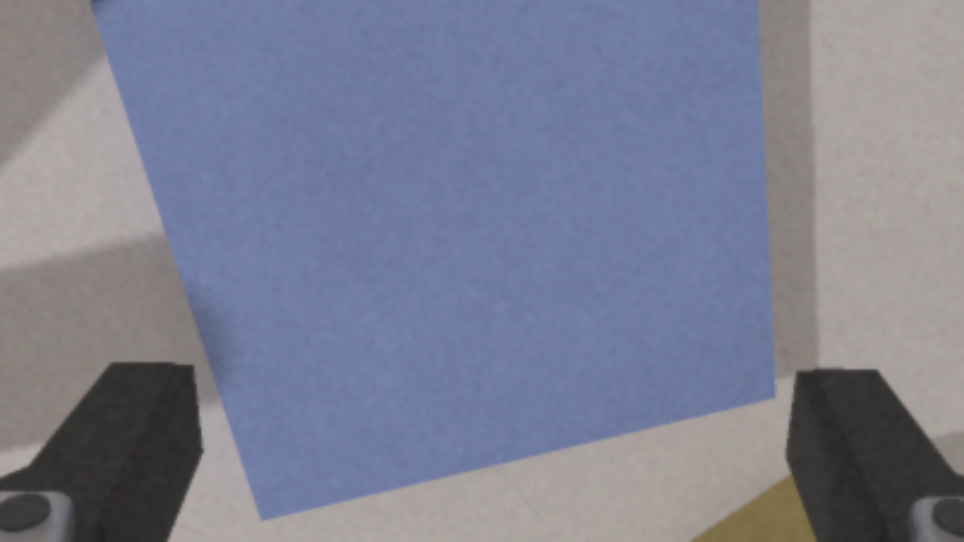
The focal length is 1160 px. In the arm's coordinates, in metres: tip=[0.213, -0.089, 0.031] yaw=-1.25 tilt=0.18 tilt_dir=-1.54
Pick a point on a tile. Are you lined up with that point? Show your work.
Tile: pixel (464, 185)
Spot straight below the gripper: (418, 135)
Gap right in the image ≈ 0.007 m
Gap up in the image ≈ -0.010 m
Image right, in the arm's axes = (cos(yaw), sin(yaw)) = (cos(-1.25), sin(-1.25)) = (0.315, -0.949)
Image up, in the arm's axes = (-sin(yaw), cos(yaw)) = (0.949, 0.315)
Move = gap right × image right + gap up × image up = 0.007 × (0.315, -0.949) + (-0.010) × (0.949, 0.315) = (-0.007, -0.010) m
New position = tip + move = (0.213, -0.089) + (-0.007, -0.010) = (0.206, -0.099) m
Length of the move = √((-0.007)² + (-0.010)²) = 0.012 m
Lined up (within 0.02 m)? 0.012 < 0.02, so yes
